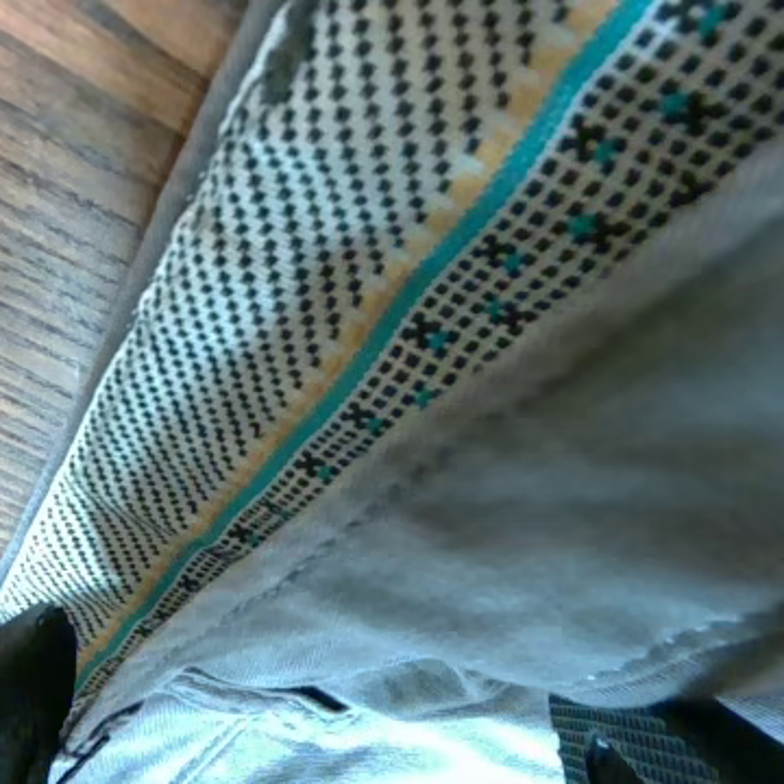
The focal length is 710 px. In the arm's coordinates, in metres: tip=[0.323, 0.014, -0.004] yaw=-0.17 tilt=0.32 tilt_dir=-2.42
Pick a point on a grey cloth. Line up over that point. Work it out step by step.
Grey cloth: at (693, 512)
Where the gripper would land: (313, 644)
Error right in the picture ≈ 0.038 m
Error up in the picture ≈ 0.033 m
Picture right, in the arm's axes = (cos(yaw), sin(yaw)) = (cos(-0.17), sin(-0.17)) = (0.986, -0.169)
Picture up, in the arm's axes = (-sin(yaw), cos(yaw)) = (0.169, 0.986)
Move = error right * picture right + error up * picture up = 0.038 * (0.986, -0.169) + 0.033 * (0.169, 0.986) = (0.043, 0.026) m
New position = tip + move = (0.323, 0.014) + (0.043, 0.026) = (0.366, 0.040) m
Distance to move = sqrt(0.043^2 + 0.026^2) = 0.050 m
Lined up before moving (within 0.02 m)? 0.050 >= 0.02, so no
